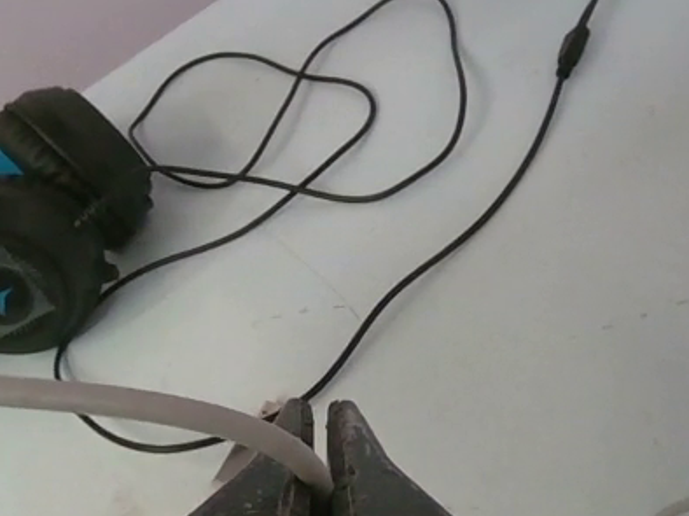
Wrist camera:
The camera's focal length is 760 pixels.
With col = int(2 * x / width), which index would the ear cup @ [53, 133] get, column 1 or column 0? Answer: Column 0
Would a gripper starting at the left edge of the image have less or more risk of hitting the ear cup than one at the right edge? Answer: More
